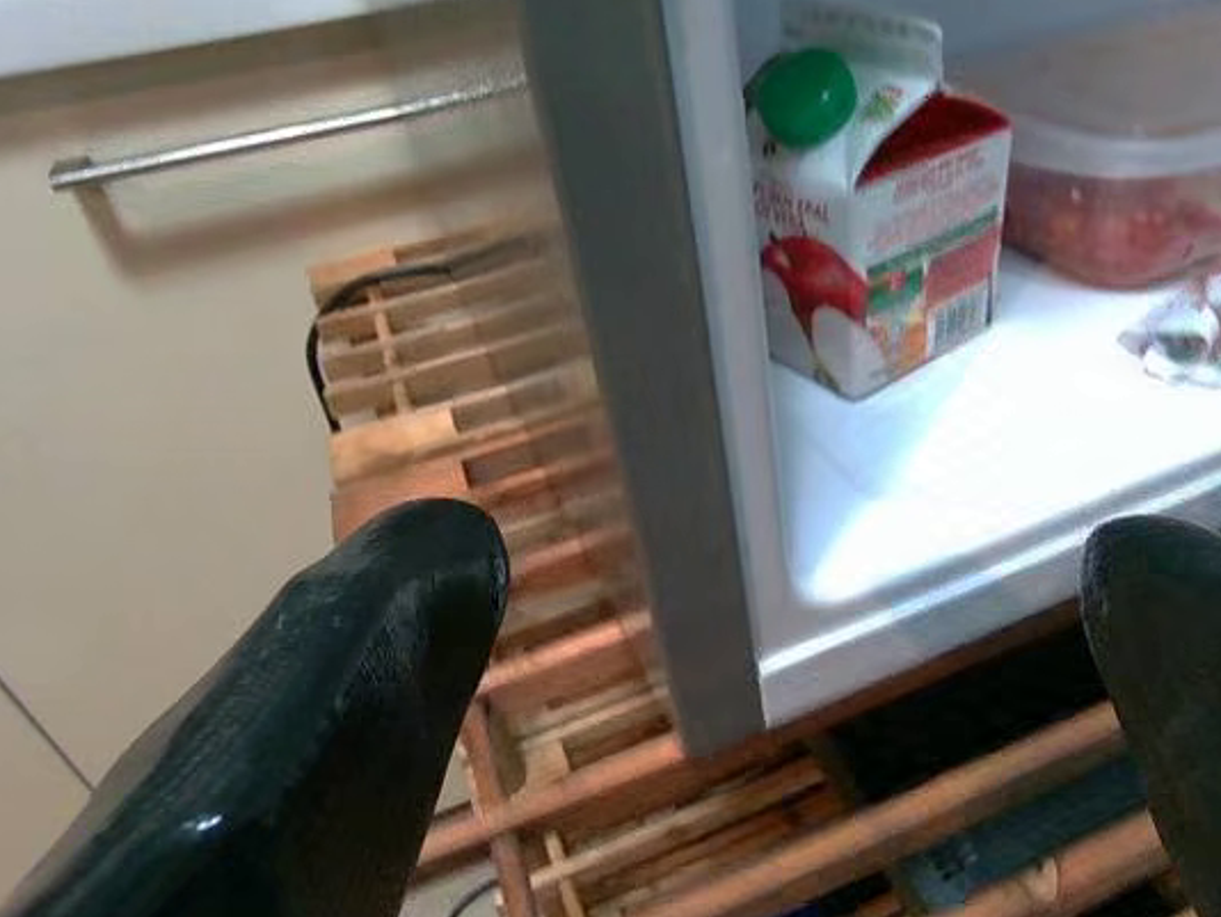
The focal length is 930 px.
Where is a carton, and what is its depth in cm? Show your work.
Pixel: (874, 236)
Edges: (879, 14), (879, 389)
Span in the image = 389 - 14 = 375 px
Actual span ≈ 11.2 cm
Distance = focal length * actual span / span in the image = 930 * 11.2 / 375 = 27.8 cm
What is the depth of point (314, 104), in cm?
50.4
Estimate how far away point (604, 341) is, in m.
0.172
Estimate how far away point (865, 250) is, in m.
0.273
